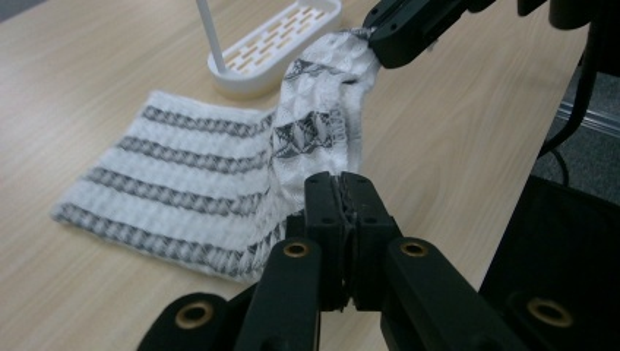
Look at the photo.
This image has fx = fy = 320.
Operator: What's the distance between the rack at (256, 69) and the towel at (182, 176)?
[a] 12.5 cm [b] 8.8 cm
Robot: a
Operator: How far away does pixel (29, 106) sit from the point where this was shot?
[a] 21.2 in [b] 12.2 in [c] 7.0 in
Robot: b
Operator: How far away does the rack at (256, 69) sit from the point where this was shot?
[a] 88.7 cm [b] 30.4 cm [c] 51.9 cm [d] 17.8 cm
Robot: b
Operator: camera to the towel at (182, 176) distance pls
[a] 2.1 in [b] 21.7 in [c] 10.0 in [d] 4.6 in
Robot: c
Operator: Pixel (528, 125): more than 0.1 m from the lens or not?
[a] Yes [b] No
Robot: a
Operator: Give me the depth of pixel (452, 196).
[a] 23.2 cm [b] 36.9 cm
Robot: a
